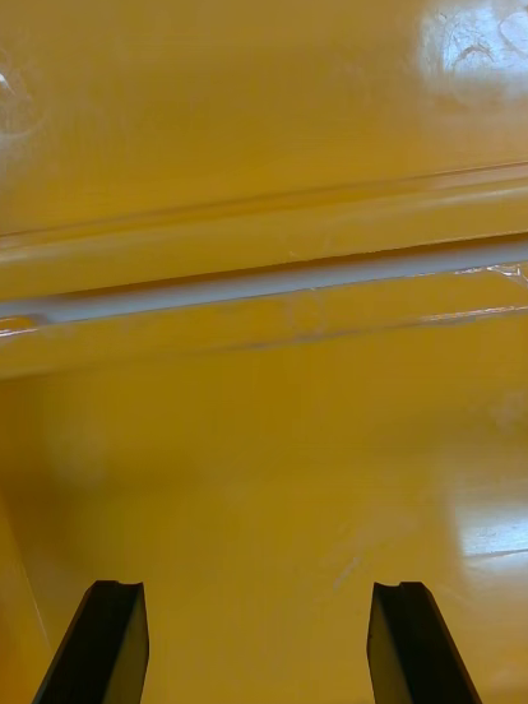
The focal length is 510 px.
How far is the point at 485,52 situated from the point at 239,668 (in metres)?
0.31

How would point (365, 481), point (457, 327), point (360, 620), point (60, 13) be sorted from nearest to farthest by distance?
point (60, 13)
point (457, 327)
point (365, 481)
point (360, 620)

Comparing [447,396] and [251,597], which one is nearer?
[447,396]

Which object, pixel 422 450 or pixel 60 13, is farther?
pixel 422 450

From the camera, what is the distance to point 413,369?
0.730ft

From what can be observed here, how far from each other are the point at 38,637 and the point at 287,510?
0.15 meters

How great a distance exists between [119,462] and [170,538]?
0.154ft

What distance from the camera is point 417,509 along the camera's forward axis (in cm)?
24.2

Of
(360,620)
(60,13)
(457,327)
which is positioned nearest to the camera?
(60,13)

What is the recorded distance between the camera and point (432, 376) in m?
0.22

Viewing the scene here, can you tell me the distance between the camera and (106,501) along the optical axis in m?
0.24

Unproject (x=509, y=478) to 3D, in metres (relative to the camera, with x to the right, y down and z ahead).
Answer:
(0.117, 0.060, 0.239)

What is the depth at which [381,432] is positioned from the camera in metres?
0.23

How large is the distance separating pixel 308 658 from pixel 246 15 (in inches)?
11.86

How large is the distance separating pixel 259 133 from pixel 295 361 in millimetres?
94

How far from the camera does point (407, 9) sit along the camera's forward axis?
0.602 ft

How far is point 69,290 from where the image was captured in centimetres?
14.7

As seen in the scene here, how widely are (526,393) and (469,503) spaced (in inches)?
2.34

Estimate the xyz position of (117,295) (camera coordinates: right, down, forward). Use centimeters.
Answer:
(-4.4, -1.7, 15.2)

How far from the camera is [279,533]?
0.24 m

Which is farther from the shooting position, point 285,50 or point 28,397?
point 28,397

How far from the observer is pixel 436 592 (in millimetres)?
257

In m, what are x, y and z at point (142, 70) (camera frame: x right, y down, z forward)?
(-0.046, -0.106, 0.188)
